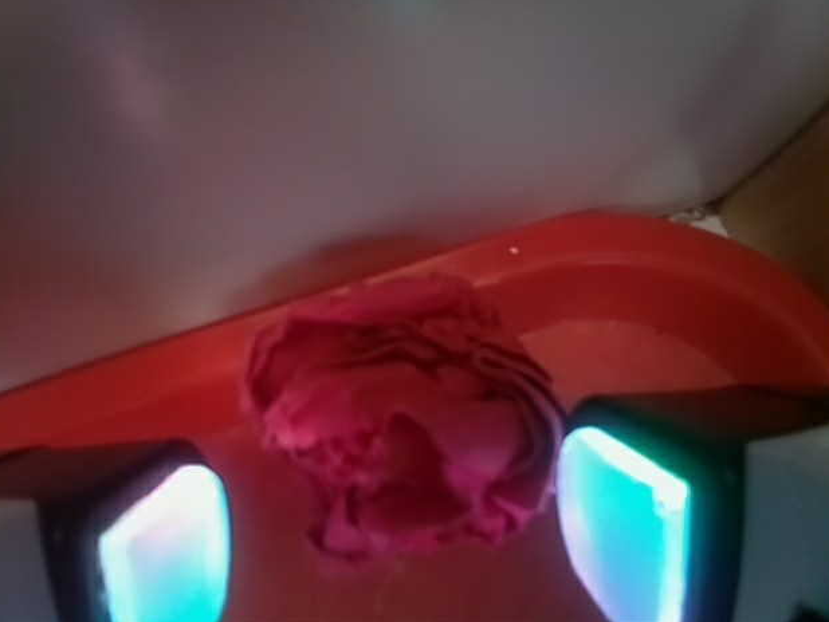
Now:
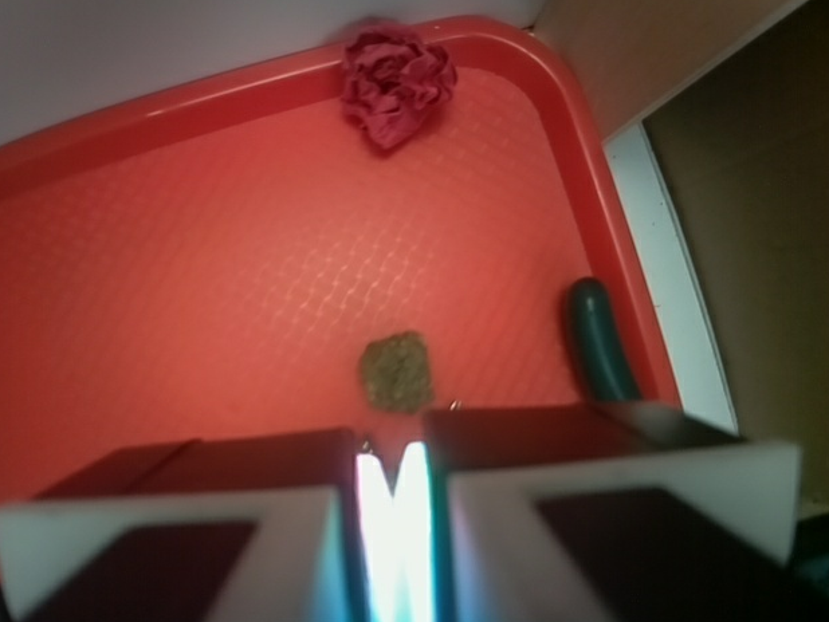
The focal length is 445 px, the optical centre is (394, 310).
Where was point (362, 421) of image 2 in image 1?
out of view
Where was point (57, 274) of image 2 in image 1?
out of view
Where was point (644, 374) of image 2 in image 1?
out of view
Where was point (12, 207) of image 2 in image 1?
out of view
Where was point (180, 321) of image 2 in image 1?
out of view
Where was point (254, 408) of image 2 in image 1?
out of view
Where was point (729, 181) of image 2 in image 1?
out of view
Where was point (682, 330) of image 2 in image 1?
out of view
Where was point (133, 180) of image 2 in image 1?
out of view
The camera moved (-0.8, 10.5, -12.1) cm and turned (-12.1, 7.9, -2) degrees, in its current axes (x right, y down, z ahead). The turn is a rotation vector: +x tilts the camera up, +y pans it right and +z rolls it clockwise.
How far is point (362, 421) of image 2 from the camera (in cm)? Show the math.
In image 1: out of view, so can't triangulate
Estimated depth ≈ 20.7 cm
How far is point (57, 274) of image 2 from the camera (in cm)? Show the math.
In image 1: out of view, so can't triangulate
Estimated depth ≈ 19.6 cm
